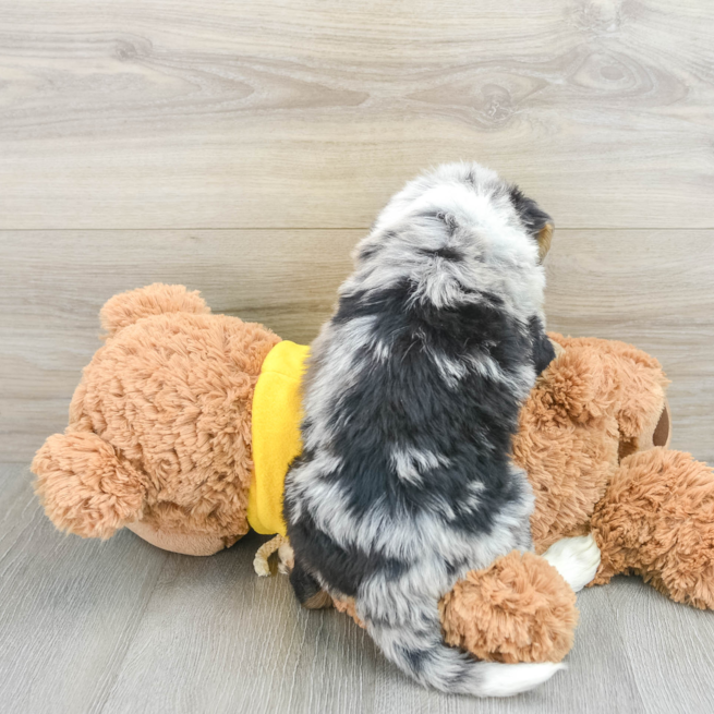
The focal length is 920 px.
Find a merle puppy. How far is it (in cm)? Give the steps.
Pixel: (425, 421)
Edge pixels: (395, 661), (460, 164)
Size in the image = √((460 - 395)² + (661 - 164)²) = 501 px
Actual size ≈ 27.8 cm
Depth = focal length × actual size / size in the image = 920 × 27.8 / 501 = 51.0 cm
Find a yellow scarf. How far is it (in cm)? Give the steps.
Pixel: (275, 434)
Edge pixels: (264, 532), (286, 340)
Size in the image = √((286 - 264)² + (532 - 340)²) = 193 px
Actual size ≈ 11.9 cm
Depth = focal length × actual size / size in the image = 920 × 11.9 / 193 = 56.7 cm
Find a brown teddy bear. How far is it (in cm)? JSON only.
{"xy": [566, 448], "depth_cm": 56.6}
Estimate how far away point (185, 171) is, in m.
0.64
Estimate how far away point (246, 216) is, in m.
0.66
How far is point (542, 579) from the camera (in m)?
0.52
